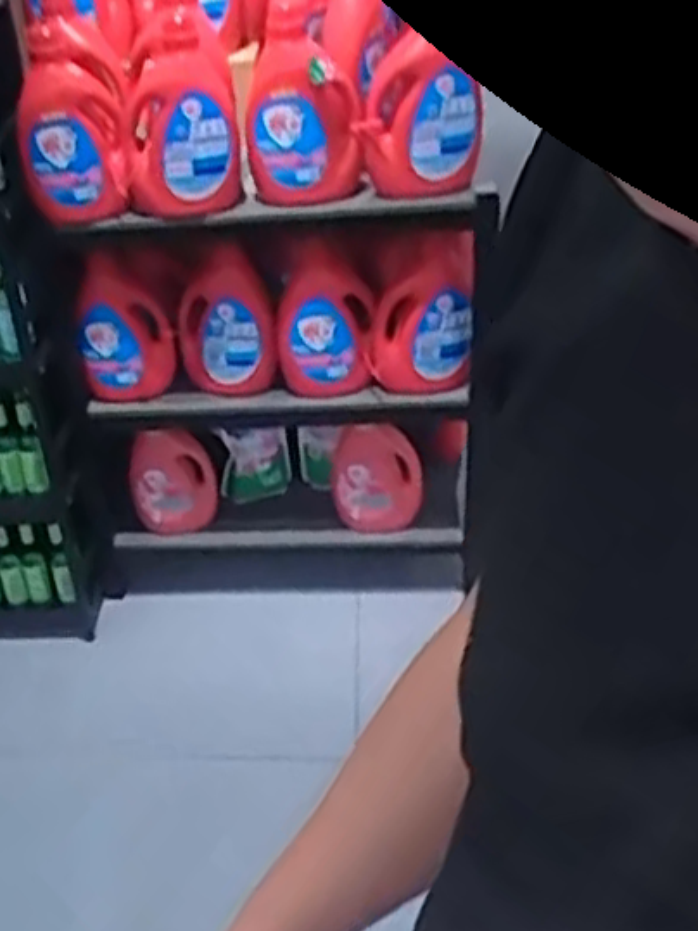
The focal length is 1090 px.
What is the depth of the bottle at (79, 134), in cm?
186.6
